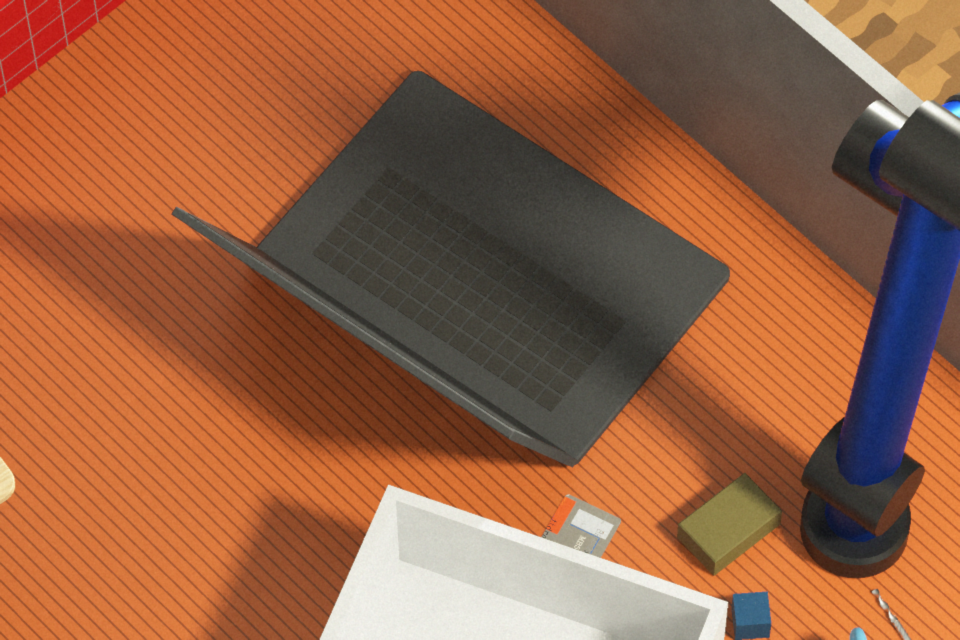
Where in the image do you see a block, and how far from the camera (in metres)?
[729,524], 3.607 metres

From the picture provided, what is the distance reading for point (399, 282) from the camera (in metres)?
3.741

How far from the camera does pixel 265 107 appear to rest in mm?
3844

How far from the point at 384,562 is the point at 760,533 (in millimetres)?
326

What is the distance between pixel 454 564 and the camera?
11.771 ft

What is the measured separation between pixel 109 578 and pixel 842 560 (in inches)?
24.62

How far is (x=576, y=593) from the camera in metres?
3.544

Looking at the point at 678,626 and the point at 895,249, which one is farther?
the point at 678,626

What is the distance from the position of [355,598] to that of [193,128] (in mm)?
552

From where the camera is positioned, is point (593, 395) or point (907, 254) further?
point (593, 395)

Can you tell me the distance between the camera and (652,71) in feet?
12.456

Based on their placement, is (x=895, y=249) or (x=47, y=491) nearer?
(x=895, y=249)

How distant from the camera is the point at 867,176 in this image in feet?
11.017

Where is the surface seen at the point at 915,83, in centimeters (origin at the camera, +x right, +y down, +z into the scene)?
(50.2, -27.3, 488.2)

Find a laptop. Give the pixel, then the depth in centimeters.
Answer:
(487, 269), 374.7 centimeters

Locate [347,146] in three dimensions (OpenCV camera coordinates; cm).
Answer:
(-11.9, -15.6, 380.9)

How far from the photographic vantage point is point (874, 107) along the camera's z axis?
3.368m

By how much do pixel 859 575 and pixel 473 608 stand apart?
33.0cm

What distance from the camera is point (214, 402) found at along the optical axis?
12.141ft
